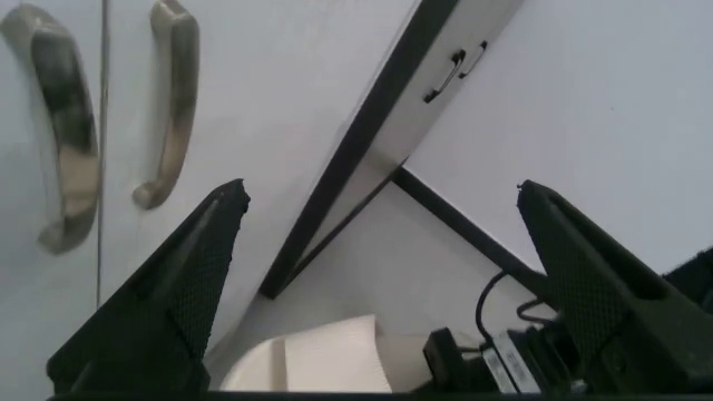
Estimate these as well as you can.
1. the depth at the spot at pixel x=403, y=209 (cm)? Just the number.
132.7
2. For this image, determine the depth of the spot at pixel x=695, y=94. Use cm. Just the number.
82.9
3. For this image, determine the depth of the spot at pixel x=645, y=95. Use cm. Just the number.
86.7
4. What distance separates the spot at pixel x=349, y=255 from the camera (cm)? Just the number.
105.5
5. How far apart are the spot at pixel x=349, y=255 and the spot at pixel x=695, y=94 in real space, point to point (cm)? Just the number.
93.1
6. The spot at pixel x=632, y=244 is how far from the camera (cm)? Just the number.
103.3
